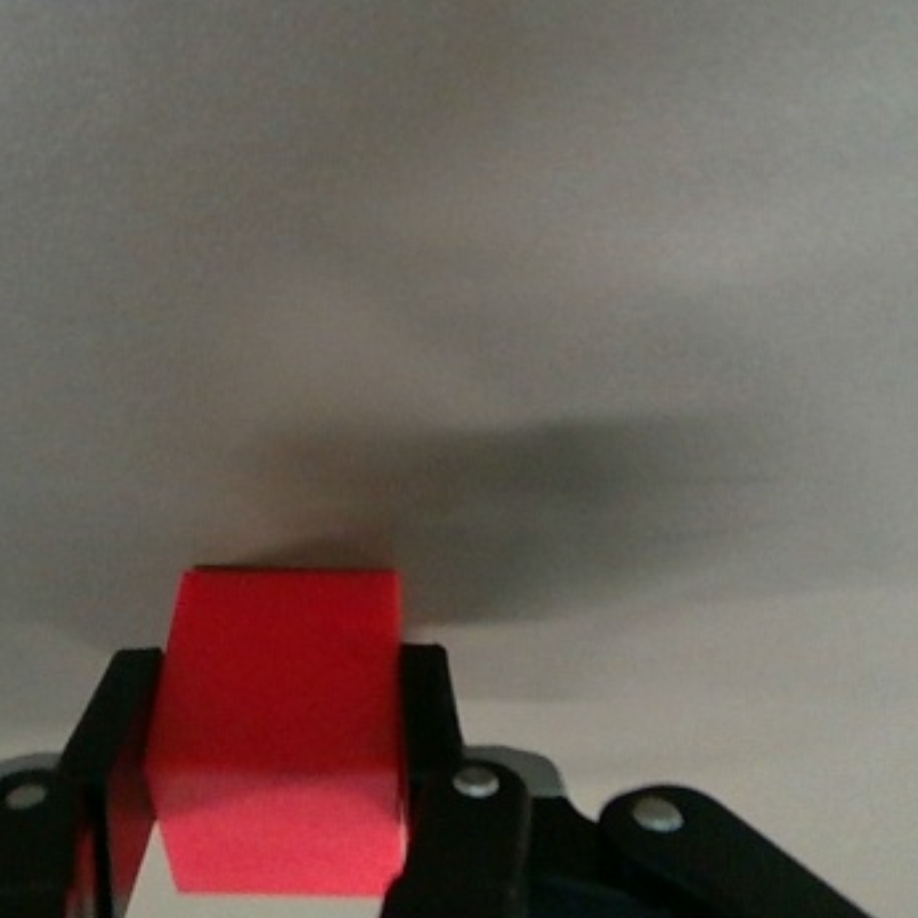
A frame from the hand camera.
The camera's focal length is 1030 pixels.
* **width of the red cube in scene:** 3 cm
